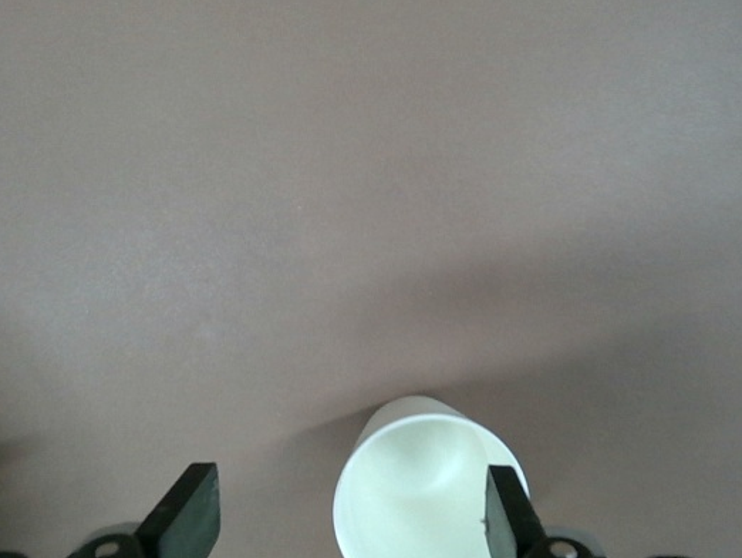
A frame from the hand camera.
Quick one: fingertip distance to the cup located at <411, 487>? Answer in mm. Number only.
136
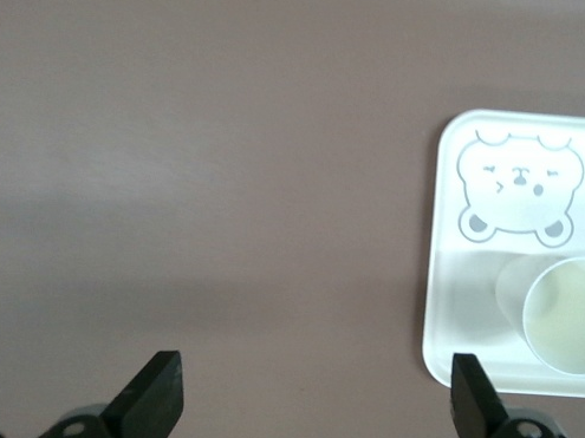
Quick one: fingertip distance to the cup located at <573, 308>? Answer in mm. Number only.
279
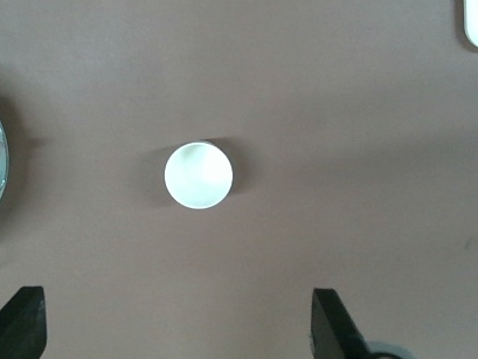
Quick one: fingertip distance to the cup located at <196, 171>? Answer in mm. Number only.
364
